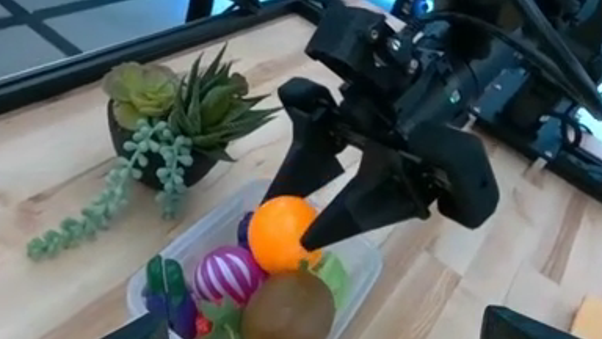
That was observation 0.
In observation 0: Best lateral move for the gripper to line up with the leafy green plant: left.
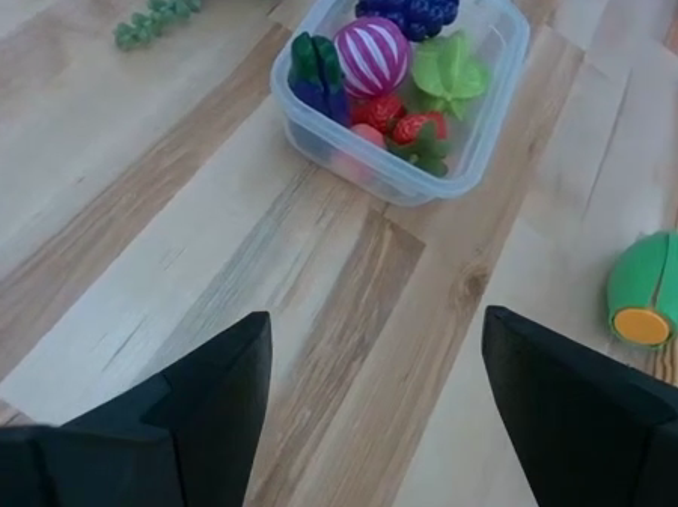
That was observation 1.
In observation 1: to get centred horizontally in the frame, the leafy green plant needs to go left.
